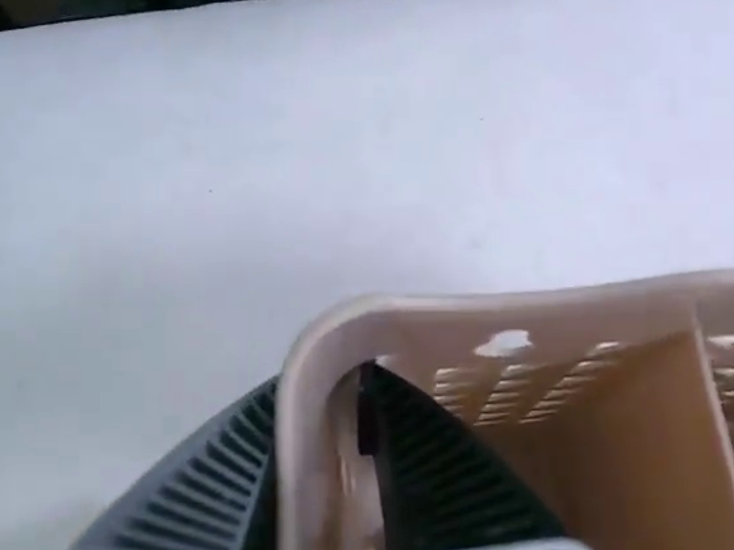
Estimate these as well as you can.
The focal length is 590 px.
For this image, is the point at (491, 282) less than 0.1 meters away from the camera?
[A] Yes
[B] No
B
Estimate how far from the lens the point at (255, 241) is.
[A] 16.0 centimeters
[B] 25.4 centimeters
B
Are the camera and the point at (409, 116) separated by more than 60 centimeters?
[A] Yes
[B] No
B
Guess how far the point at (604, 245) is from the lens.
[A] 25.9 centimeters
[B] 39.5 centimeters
A
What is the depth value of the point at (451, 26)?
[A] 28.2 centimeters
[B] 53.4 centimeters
A
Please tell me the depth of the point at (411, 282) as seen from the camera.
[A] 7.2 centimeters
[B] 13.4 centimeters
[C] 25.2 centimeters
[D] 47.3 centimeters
C
